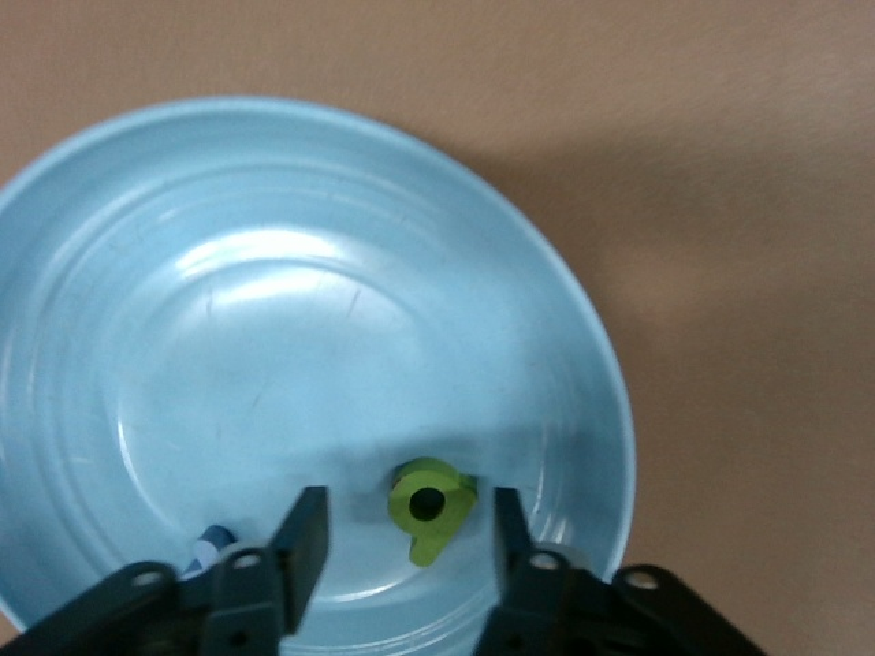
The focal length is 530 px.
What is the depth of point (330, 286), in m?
0.15
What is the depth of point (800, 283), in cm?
14.8
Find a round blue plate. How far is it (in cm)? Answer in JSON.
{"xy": [275, 274], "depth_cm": 15.5}
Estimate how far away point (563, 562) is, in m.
0.12
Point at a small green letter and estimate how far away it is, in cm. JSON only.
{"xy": [431, 507], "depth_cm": 16.4}
